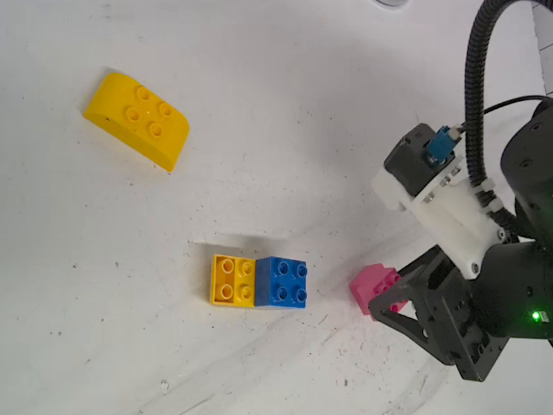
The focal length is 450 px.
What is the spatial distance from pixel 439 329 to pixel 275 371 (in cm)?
12.4

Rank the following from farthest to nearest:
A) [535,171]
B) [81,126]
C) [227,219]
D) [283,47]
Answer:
[283,47], [227,219], [81,126], [535,171]

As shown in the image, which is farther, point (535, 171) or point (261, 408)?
point (261, 408)

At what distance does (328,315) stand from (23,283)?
230 millimetres

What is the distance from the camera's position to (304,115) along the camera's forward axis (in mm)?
407

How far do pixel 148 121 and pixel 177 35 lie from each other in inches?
3.33

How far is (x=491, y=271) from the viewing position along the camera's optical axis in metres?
0.273

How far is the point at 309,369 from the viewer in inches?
13.92

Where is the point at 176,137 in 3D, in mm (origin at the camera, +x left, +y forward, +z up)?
(66, 305, 43)

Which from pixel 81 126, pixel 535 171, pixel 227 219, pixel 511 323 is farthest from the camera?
pixel 227 219

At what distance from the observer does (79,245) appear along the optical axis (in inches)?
10.60

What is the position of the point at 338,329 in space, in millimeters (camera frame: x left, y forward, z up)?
(-54, 381, -100)

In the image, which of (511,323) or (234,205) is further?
(234,205)

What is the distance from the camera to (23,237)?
0.829 feet

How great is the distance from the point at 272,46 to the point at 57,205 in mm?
224

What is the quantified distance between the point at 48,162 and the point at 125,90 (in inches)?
2.46

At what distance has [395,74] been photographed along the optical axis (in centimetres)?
50.9

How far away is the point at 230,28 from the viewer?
1.231ft

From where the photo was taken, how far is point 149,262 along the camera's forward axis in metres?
0.293

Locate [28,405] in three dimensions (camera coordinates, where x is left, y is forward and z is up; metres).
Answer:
(0.132, 0.237, -0.100)

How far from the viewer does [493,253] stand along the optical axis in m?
0.278

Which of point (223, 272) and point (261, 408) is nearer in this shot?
point (223, 272)

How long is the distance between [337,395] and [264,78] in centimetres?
25.6
